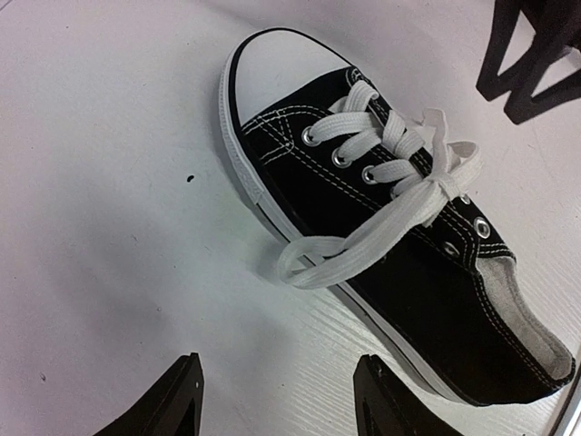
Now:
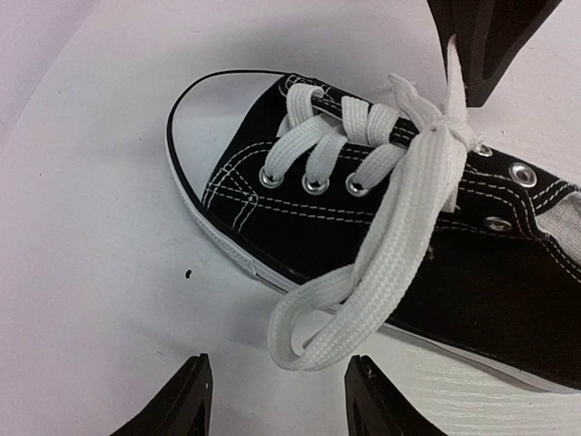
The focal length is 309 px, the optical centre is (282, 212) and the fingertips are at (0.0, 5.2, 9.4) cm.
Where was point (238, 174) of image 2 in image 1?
[286, 122]
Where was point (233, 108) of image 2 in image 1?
[303, 69]
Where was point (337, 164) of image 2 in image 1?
[365, 154]
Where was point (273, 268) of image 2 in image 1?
[280, 205]
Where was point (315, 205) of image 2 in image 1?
[333, 173]
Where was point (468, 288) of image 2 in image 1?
[412, 282]
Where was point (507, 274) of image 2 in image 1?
[440, 286]
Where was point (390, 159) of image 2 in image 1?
[404, 171]
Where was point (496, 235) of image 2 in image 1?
[445, 256]
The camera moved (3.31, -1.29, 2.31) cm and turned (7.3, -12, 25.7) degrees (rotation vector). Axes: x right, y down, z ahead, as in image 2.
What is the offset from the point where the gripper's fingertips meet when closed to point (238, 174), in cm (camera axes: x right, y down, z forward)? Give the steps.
In image 1: (286, 122)
Lens distortion: small
With the camera's turn undone = (286, 122) rotated by (-7.3, 12, -25.7) degrees = (318, 154)
Disparity in x = 318 - 238 = 80 px
Pixels from centre = 318 - 282 = 36 px
Depth = (focal length × move right - pixels from centre × move ahead) / disparity = (309 × 3.31 - 36 × 2.31) / 80 = (1022.79 - 83.16) / 80 = 939.63 / 80 = 11.7 cm
Right of the camera = (x - centre x) × depth / focal length = (238 - 282) × 11.7 / 309 = -1.7 cm
Down from the camera = (y - centre y) × depth / focal length = (174 - 212) × 11.7 / 309 = -1.4 cm
Offset = (right, down, depth) - fingertips = (-1.7, -1.4, 11.7) - (0.0, 5.2, 9.4) = (-1.7, -6.6, 2.3) cm
Is that point where the fingertips would close? no
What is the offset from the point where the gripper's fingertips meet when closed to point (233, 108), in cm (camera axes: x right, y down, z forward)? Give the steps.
In image 1: (303, 69)
Lens distortion: small
With the camera's turn undone = (303, 69) rotated by (-7.3, 12, -25.7) degrees = (310, 102)
Disparity in x = 310 - 233 = 77 px
Pixels from centre = 310 - 282 = 28 px
Depth = (focal length × move right - pixels from centre × move ahead) / disparity = (309 × 3.31 - 28 × 2.31) / 77 = (1022.79 - 64.68) / 77 = 958.11 / 77 = 12.4 cm
Right of the camera ≈ -2.1 cm
Down from the camera ≈ -4.4 cm
Offset = (right, down, depth) - fingertips = (-2.1, -4.4, 12.4) - (0.0, 5.2, 9.4) = (-2.1, -9.6, 3.0) cm
Is that point where the fingertips would close? no
